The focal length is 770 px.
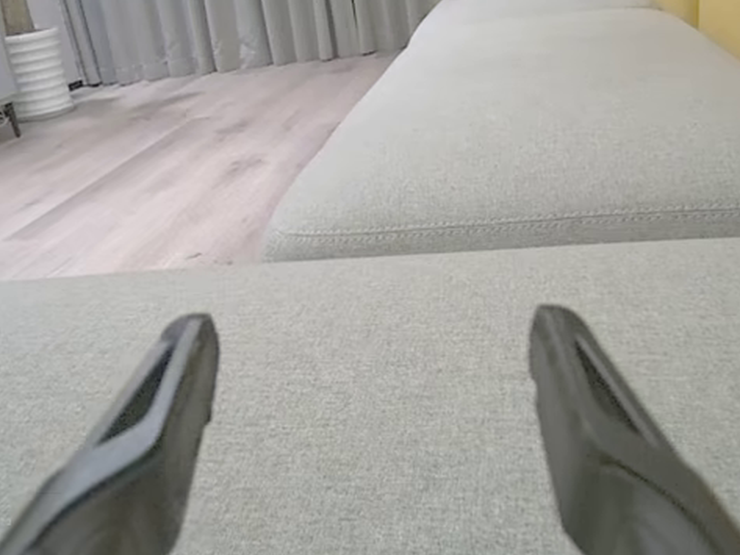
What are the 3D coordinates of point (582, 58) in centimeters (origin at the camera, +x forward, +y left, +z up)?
(104.9, -28.9, 29.8)

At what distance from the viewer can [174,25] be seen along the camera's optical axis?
379.7 cm

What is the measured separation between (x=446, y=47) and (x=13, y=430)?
1.122m

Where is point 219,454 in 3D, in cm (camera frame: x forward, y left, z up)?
(31.1, 6.1, -7.1)

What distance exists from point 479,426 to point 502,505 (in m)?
0.044

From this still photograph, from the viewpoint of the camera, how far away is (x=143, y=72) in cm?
392.2

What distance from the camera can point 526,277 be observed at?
17.09 inches

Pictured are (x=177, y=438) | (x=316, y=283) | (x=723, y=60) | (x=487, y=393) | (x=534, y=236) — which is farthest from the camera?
(x=723, y=60)

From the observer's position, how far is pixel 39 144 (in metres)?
2.808

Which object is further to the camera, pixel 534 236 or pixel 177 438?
pixel 534 236

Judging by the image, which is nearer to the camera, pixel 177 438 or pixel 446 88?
pixel 177 438

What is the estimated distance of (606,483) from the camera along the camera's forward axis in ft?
0.275

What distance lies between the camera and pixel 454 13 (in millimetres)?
1799

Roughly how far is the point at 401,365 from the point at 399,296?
8.0cm

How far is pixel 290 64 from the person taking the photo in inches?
144.65

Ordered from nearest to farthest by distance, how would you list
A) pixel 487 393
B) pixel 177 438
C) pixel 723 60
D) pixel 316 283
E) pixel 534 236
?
pixel 177 438, pixel 487 393, pixel 316 283, pixel 534 236, pixel 723 60

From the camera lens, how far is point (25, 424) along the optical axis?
14.06 inches

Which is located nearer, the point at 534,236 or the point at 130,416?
the point at 130,416

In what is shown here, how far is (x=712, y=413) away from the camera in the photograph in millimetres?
291

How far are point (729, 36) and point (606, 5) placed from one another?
0.425 m

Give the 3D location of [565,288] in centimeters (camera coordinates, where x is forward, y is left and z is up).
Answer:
(40.7, -10.3, -0.6)

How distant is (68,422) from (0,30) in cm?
305.6

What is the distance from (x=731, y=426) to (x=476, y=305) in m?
0.146
